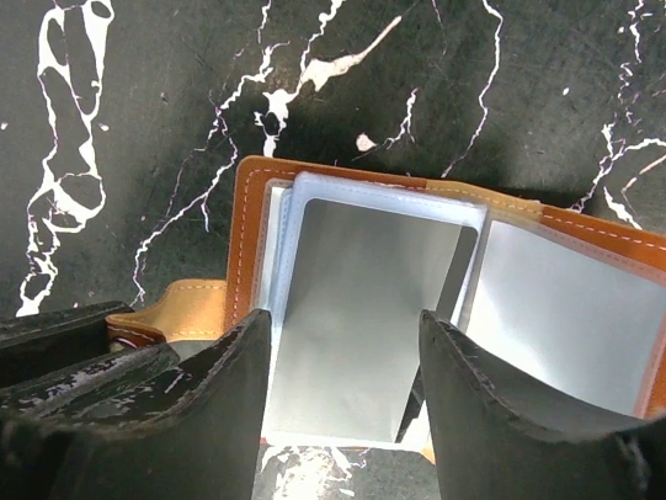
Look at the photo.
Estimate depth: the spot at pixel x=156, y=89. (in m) 0.166 m
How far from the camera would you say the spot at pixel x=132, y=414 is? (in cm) 7.5 cm
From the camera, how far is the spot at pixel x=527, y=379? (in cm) 9.0 cm
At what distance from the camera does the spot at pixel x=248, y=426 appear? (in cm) 12.3 cm
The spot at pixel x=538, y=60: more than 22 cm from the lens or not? no
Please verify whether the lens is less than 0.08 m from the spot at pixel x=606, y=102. no
